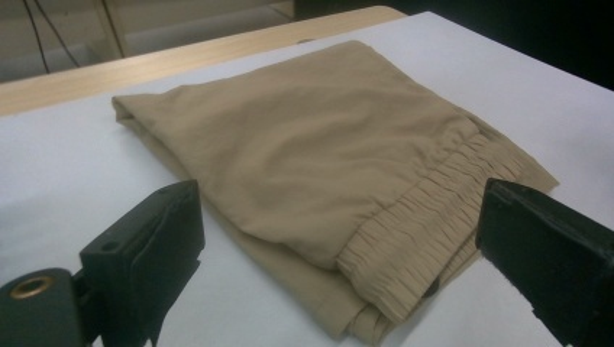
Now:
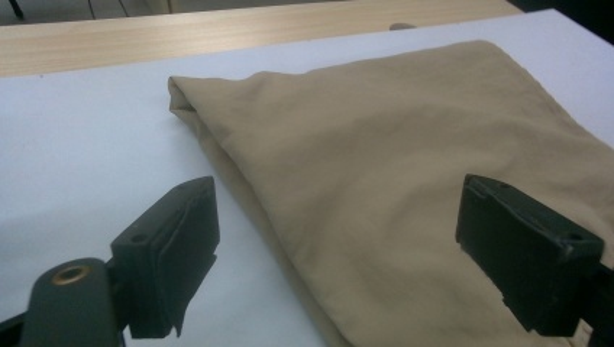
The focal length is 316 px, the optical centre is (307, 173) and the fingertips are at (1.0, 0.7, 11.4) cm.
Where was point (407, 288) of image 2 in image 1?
[282, 195]
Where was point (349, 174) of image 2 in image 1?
[242, 136]
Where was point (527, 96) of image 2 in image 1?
[384, 72]
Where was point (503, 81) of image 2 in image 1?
[367, 65]
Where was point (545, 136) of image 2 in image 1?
[391, 96]
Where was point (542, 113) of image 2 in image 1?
[395, 82]
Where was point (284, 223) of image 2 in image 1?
[195, 169]
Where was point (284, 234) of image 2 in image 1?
[196, 175]
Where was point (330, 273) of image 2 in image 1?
[230, 195]
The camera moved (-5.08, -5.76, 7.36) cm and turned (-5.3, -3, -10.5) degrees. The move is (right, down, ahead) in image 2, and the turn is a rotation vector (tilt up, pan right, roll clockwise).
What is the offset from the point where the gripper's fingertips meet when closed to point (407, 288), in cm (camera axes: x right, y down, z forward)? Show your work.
In image 1: (282, 195)
Lens distortion: small
Corrected for the turn = (282, 195) rotated by (5.3, 3, 10.5) degrees = (298, 162)
Disparity in y = 162 - 288 = -126 px
Pixels from centre = 162 - 173 = -11 px
Depth = (focal length · move down - pixels from centre · move ahead) / disparity = (316 · (-5.76) - (-11) · 7.36) / (-126) = (-1820.16 - (-80.96)) / (-126) = -1739.2 / (-126) = 13.8 cm
Right of the camera = (x - centre x) · depth / focal length = (407 - 307) · 13.8 / 316 = 4.4 cm
Down from the camera = (y - centre y) · depth / focal length = (288 - 173) · 13.8 / 316 = 5.0 cm
Offset = (right, down, depth) - fingertips = (4.4, 5.0, 13.8) - (1.0, 0.7, 11.4) = (3.4, 4.3, 2.4) cm
Is that point where the fingertips would close? no
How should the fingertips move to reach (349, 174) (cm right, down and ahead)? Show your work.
In image 1: (242, 136)
Lens distortion: small
Corrected for the turn = (242, 136) rotated by (5.3, 3, 10.5) degrees = (269, 97)
Disparity in x = 269 - 349 = -80 px
Pixels from centre = 269 - 307 = -38 px
Depth = (focal length · move right - pixels from centre · move ahead) / disparity = (316 · (-5.08) - (-38) · 7.36) / (-80) = (-1605.28 - (-279.68)) / (-80) = -1325.6 / (-80) = 16.6 cm
Right of the camera = (x - centre x) · depth / focal length = (349 - 307) · 16.6 / 316 = 2.2 cm
Down from the camera = (y - centre y) · depth / focal length = (174 - 173) · 16.6 / 316 = 0.1 cm
Offset = (right, down, depth) - fingertips = (2.2, 0.1, 16.6) - (1.0, 0.7, 11.4) = (1.2, -0.6, 5.2) cm
Is that point where the fingertips would close? no
